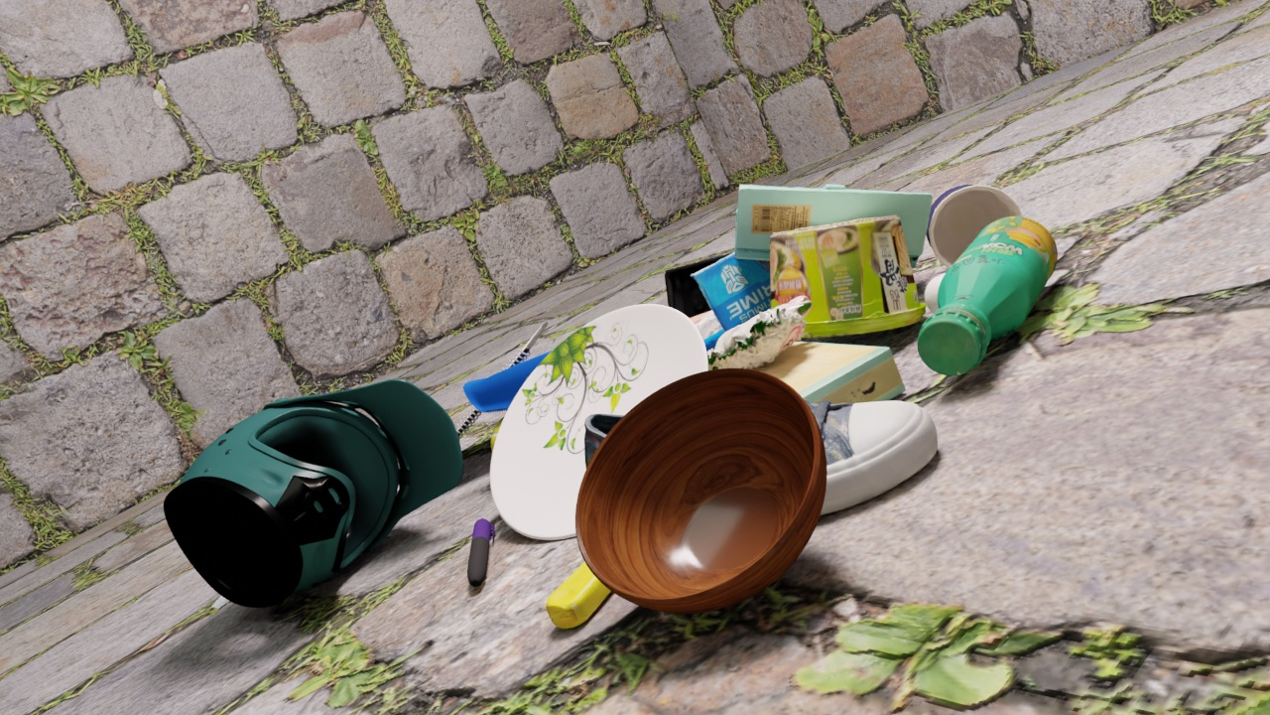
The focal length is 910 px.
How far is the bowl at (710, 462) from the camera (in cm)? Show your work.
Edge pixels: (578, 490), (826, 490)
Physical span ≈ 13.9 cm
Span in the image = 826 − 578 = 248 px
Depth = focal length × physical span ÷ span in the image = 910 × 13.9 ÷ 248 = 51.0 cm
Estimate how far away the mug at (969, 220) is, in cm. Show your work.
Edge pixels: (934, 253), (1011, 197)
Physical span ≈ 9.6 cm
Span in the image = √((1011 − 934)² + (253 − 197)²) = 95 px
Depth = focal length × physical span ÷ span in the image = 910 × 9.6 ÷ 95 = 92.0 cm
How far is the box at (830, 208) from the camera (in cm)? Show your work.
Edge pixels: (735, 222), (927, 224)
Physical span ≈ 19.3 cm
Span in the image = √((927 − 735)² + (224 − 222)²) = 192 px
Depth = focal length × physical span ÷ span in the image = 910 × 19.3 ÷ 192 = 91.5 cm
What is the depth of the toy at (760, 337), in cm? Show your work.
Edge pixels: (708, 360), (811, 306)
Physical span ≈ 9.6 cm
Span in the image = √((811 − 708)² + (360 − 306)²) = 116 px
Depth = focal length × physical span ÷ span in the image = 910 × 9.6 ÷ 116 = 75.3 cm
